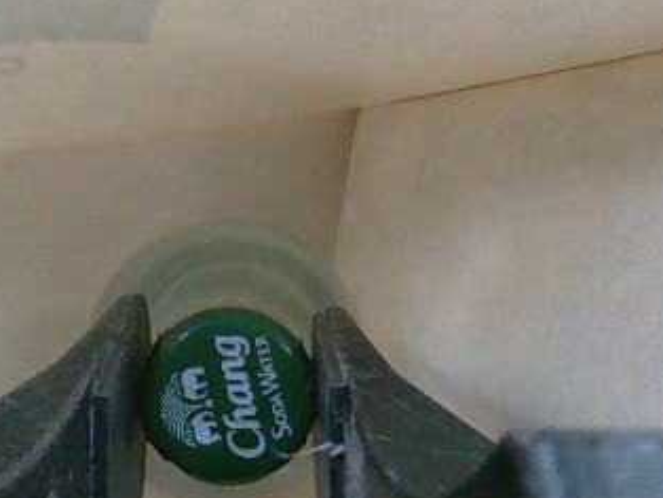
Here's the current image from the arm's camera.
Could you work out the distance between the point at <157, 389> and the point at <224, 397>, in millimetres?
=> 11 mm
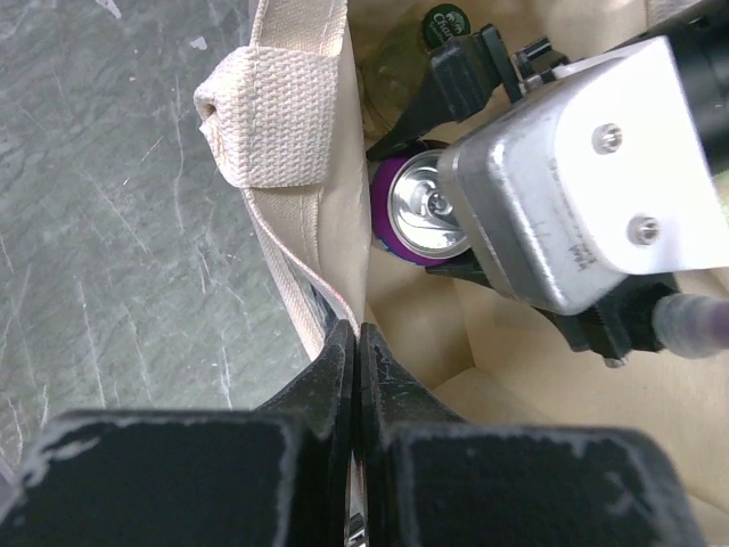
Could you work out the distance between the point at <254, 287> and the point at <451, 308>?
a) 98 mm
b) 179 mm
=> b) 179 mm
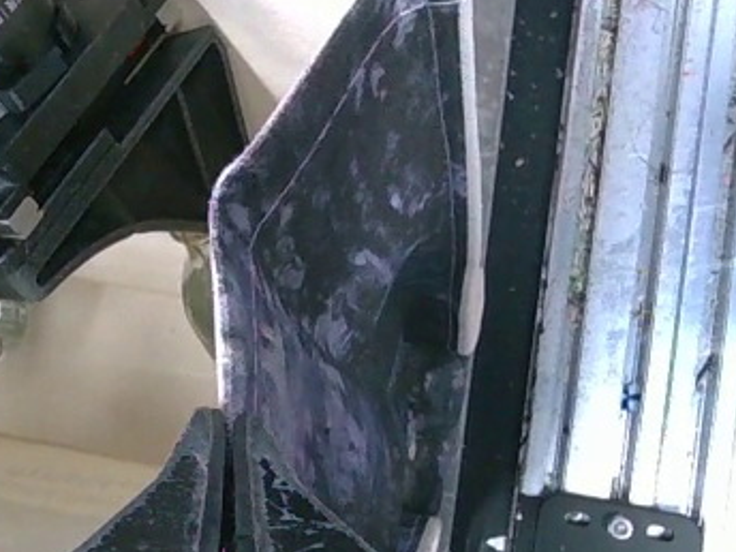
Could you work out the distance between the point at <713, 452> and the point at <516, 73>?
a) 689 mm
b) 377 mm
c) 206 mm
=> c) 206 mm
